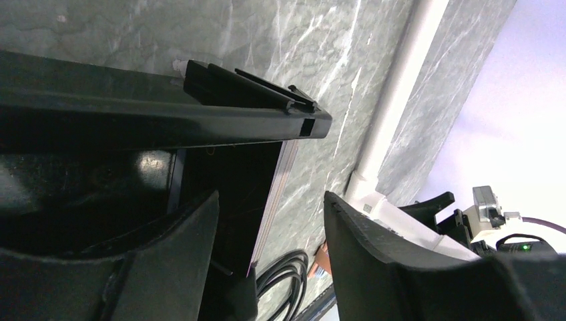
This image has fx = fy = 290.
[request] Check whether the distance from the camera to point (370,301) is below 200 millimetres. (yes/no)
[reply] Yes.
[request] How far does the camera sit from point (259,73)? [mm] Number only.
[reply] 182
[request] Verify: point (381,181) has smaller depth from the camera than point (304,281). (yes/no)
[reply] No.
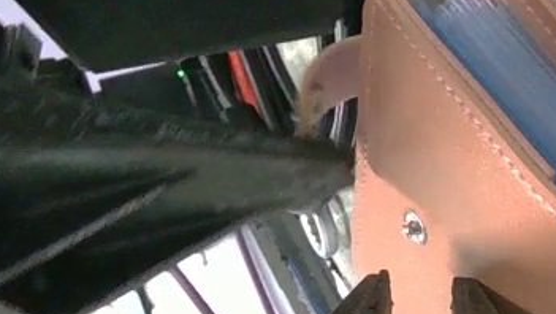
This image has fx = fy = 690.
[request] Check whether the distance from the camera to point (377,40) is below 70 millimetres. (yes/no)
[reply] No.
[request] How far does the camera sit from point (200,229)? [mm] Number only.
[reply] 168
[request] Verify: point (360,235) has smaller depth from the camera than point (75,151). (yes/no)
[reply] No.
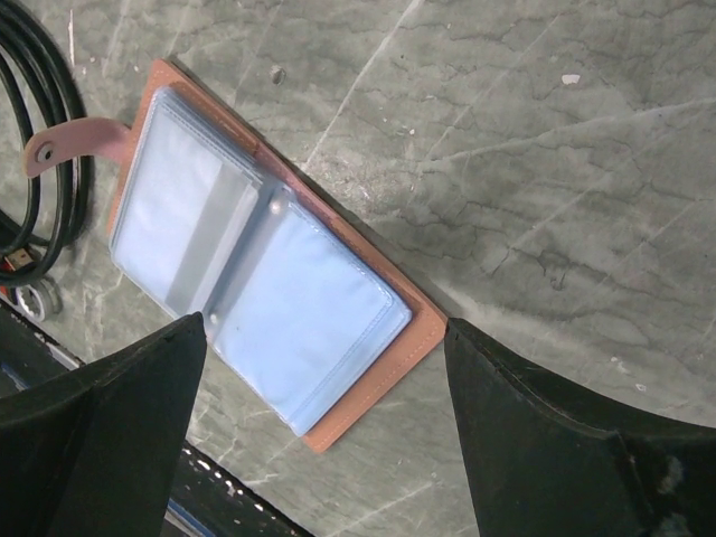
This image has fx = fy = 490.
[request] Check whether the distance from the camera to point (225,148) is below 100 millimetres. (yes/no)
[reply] No.
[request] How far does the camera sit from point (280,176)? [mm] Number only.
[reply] 187
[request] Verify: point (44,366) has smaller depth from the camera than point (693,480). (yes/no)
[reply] No.
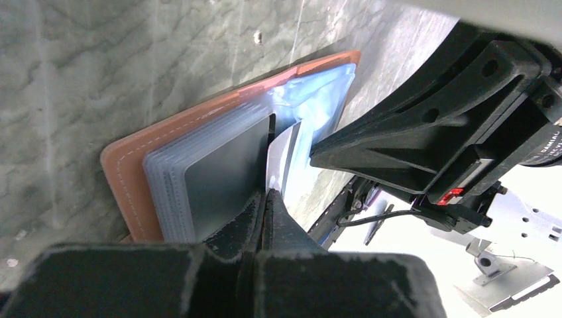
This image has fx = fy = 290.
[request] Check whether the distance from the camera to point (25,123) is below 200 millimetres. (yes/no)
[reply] Yes.
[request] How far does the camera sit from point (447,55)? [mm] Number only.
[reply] 154
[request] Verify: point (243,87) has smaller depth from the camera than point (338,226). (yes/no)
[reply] Yes.
